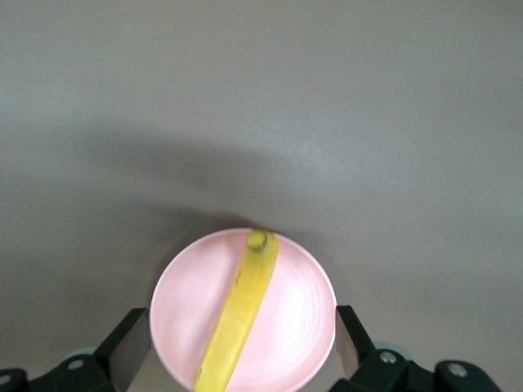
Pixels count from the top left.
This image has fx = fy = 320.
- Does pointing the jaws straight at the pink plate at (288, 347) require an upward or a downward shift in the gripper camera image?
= down
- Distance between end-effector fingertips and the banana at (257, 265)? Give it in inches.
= 5.4
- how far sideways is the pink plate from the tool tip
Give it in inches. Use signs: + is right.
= 1.5
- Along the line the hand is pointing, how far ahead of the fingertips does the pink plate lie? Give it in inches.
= 6.6
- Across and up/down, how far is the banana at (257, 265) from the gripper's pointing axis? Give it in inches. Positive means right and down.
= [0.2, 0.8]
